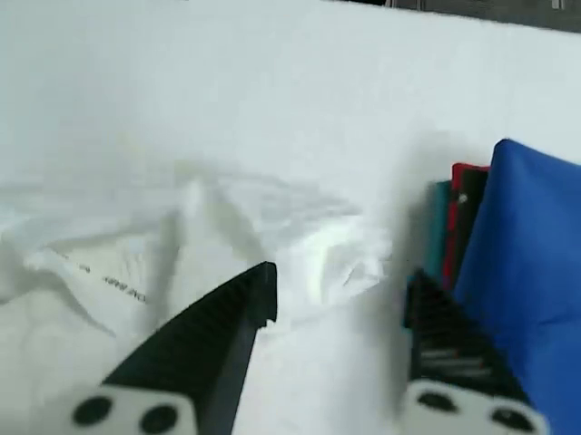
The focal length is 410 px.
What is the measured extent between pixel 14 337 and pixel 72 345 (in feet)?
0.108

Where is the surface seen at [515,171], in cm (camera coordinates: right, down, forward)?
(10.0, -2.2, 19.2)

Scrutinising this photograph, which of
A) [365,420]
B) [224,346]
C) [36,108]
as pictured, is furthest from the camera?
[36,108]

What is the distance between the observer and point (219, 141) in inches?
10.18

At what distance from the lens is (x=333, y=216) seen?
0.247 metres

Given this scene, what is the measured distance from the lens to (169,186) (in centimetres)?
25.0

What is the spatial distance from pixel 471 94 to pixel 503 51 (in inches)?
1.66

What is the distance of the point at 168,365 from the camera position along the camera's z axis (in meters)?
0.088

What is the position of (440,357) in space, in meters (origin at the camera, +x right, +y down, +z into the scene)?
(0.031, 0.031, 0.090)

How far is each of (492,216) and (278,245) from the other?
116 mm

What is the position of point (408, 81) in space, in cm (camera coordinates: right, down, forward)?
(7.1, -9.1, 27.1)

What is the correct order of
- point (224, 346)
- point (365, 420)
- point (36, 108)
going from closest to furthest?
point (224, 346) → point (365, 420) → point (36, 108)

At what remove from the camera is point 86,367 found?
22.5 cm

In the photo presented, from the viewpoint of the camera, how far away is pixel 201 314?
4.22 inches

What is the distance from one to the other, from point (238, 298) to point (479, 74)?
240 mm

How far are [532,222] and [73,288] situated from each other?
0.787 ft

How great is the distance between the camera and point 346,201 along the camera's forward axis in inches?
9.82

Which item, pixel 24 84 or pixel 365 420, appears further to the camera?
pixel 24 84

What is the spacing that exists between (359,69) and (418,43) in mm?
45

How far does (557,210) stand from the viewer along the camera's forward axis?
0.183 meters

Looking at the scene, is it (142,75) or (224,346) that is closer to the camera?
(224,346)

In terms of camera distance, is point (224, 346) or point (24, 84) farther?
point (24, 84)

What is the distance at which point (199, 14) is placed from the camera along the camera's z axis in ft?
0.930
